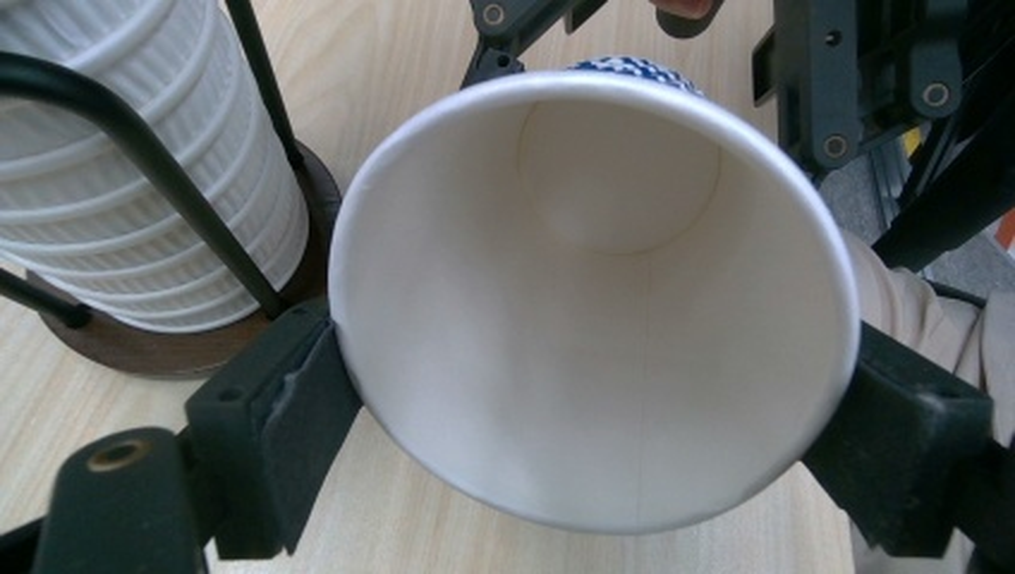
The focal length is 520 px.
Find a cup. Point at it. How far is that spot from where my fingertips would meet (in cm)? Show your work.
Where the fingertips would meet: pixel (552, 321), depth ≈ 11.4 cm
Cup: pixel (590, 290), depth ≈ 12.7 cm
Forward = object depth - fingertip depth = 12.7 - 11.4 = 1.3 cm
Right of the fingertips ≈ 1.0 cm
Down from the fingertips ≈ -0.7 cm
Total distance = sqrt(forward^2 + right^2 + down^2) = sqrt(1.3^2 + 1.0^2 + (-0.7)^2) = 1.8 cm
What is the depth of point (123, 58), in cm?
9.3
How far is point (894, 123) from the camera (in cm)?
12.0
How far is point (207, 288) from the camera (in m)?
0.157
